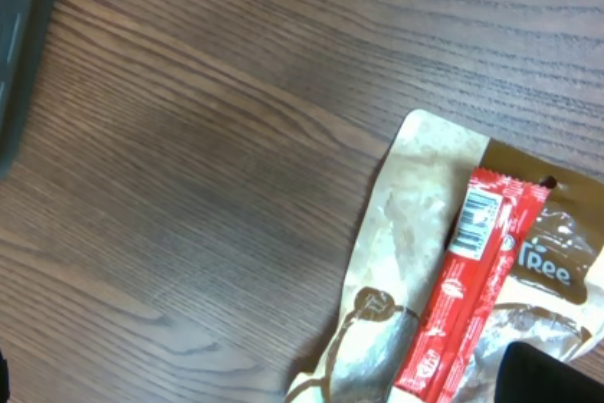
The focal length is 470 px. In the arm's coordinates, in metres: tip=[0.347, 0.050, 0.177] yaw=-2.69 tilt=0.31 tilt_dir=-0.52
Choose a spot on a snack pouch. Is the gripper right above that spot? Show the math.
Snack pouch: pixel (594, 269)
Going straight down, the gripper lands at: (298, 201)
Gap right in the picture ≈ 0.149 m
Gap up in the picture ≈ -0.025 m
Picture right, in the arm's axes = (cos(yaw), sin(yaw)) = (cos(-2.69), sin(-2.69)) = (-0.900, -0.436)
Picture up, in the arm's axes = (-sin(yaw), cos(yaw)) = (0.436, -0.900)
Move = gap right * picture right + gap up * picture up = 0.149 * (-0.900, -0.436) + (-0.025) * (0.436, -0.900) = (-0.145, -0.042) m
New position = tip + move = (0.347, 0.050) + (-0.145, -0.042) = (0.202, 0.008) m
Distance to move = sqrt((-0.145)^2 + (-0.042)^2) = 0.151 m
Lined up (within 0.02 m)? 0.151 >= 0.02, so no
